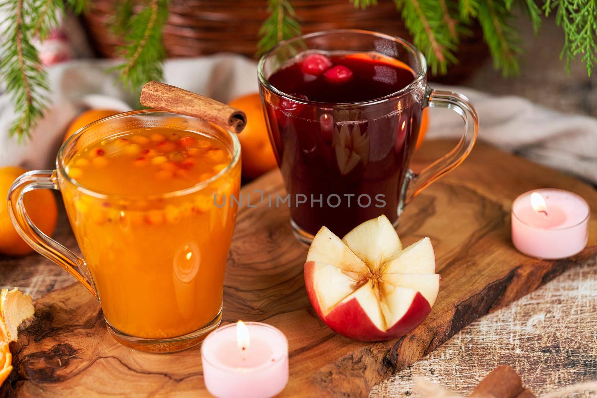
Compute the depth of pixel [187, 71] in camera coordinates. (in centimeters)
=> approximately 66.3 centimeters
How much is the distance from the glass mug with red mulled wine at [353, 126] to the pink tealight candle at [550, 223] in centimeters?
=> approximately 12.2 centimeters
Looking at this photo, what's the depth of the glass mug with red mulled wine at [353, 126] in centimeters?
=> approximately 48.6 centimeters
